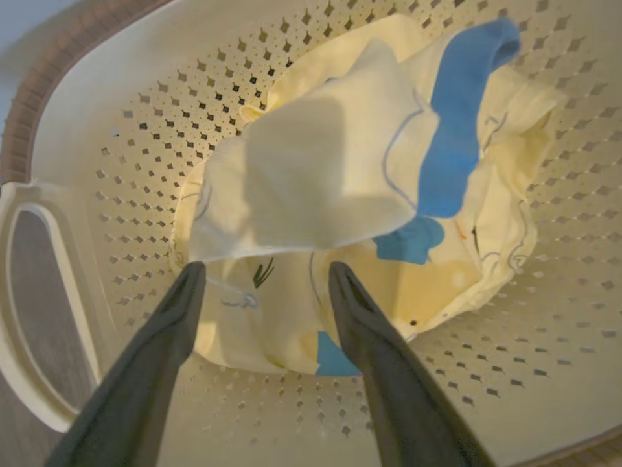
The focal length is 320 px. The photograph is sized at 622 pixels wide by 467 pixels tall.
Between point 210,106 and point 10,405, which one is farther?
point 10,405

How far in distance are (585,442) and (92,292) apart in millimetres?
258

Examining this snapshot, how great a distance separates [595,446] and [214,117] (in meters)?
0.250

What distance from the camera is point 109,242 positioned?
0.676 ft

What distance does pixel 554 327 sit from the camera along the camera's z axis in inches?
6.65

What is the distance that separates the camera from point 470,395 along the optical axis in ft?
0.549

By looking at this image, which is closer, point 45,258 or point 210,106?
point 210,106

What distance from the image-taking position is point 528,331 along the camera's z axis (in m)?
0.177

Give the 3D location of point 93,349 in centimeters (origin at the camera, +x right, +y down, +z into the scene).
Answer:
(-13.0, 7.1, 17.4)

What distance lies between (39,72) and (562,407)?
0.277 metres

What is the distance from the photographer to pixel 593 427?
0.421ft

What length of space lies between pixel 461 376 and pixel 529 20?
0.178 metres

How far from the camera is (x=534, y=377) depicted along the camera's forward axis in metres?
0.158

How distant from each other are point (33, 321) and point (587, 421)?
0.411 metres

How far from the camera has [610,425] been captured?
12.5 cm

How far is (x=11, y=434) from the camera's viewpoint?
275 mm

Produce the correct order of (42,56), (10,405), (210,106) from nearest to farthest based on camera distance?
(42,56) < (210,106) < (10,405)

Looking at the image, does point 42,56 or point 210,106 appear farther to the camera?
point 210,106

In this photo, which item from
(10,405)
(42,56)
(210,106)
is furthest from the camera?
(10,405)

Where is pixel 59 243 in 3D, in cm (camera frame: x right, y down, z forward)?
(-15.4, 0.7, 17.4)

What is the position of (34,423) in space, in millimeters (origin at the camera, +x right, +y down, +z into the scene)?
(-276, 193, 277)

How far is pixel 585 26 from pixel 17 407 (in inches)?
19.96

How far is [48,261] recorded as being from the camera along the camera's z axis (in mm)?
280
